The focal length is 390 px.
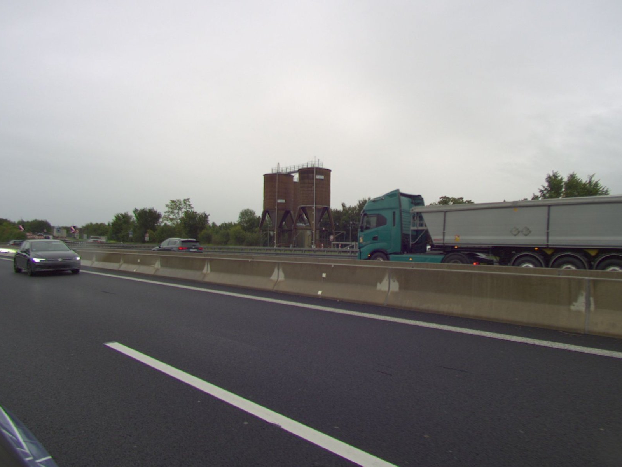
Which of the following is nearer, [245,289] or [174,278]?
[245,289]

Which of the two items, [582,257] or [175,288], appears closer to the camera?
[175,288]

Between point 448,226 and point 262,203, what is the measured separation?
211ft

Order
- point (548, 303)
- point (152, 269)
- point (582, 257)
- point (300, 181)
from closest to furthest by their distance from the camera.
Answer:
point (548, 303) → point (582, 257) → point (152, 269) → point (300, 181)

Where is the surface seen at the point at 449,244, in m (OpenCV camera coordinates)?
(5.97, 0.48, 16.51)

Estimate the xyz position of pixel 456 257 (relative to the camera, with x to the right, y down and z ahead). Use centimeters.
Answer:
(608, 97, 1604)

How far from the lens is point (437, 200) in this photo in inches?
659

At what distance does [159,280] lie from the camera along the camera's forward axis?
555 inches

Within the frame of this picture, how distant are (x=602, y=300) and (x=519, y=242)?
31.1 feet

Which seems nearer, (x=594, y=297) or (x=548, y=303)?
(x=594, y=297)

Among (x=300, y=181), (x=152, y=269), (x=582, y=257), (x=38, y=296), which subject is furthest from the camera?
(x=300, y=181)

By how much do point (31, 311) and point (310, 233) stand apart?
63546 millimetres

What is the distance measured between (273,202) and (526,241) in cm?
6646

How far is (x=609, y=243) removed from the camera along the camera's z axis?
41.1 ft

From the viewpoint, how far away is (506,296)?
6.57m

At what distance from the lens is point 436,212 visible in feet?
55.0

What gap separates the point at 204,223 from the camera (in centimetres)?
8024

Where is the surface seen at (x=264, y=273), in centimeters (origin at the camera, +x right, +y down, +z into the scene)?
(-131, 110, 1092)

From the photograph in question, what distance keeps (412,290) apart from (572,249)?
9256mm

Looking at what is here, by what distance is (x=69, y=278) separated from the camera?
15054mm

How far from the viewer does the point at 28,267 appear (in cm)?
1653

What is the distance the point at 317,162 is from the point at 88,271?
57487mm

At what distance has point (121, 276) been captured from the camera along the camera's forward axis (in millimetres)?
15492
